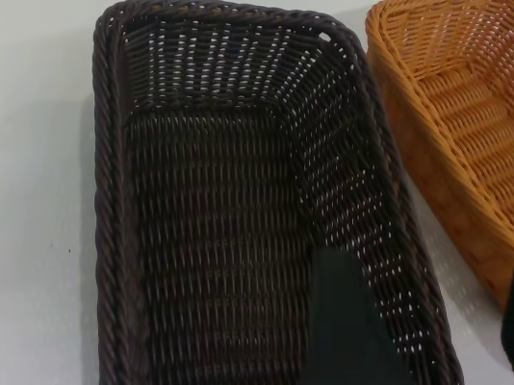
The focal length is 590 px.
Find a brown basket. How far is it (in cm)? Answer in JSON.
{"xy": [245, 154], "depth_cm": 48.8}
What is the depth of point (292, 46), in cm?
47.3
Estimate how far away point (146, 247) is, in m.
0.437
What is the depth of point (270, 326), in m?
0.093
